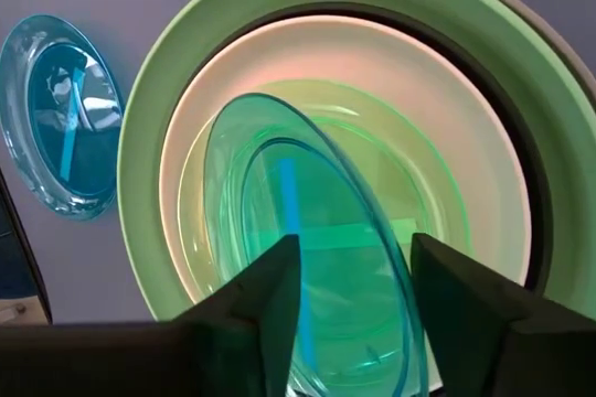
For the fingers to line up with the blue plate located at (61, 104), the hand should shift 8.9 inches to the left.
Before approaching the teal-looking translucent small plate located at (284, 186), the arm must first move 1.0 inches to the left and 0.2 inches up.
The gripper's remaining advance to be level with the teal-looking translucent small plate located at (284, 186) is 2.0 inches.
The forward offset of the blue plate located at (61, 104) from the gripper's fingertips along the tool axis is 8.1 inches.
